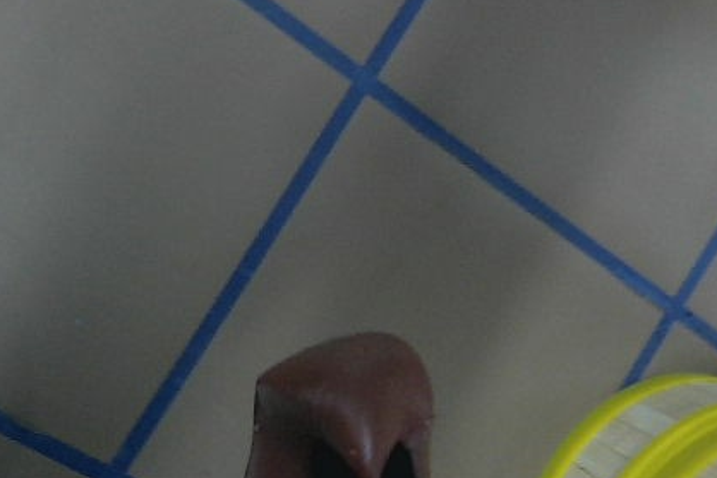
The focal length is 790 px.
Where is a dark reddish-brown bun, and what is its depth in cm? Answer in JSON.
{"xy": [337, 422], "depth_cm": 14.5}
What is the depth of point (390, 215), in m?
0.438
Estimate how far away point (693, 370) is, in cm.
50.9
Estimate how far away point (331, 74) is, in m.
0.422
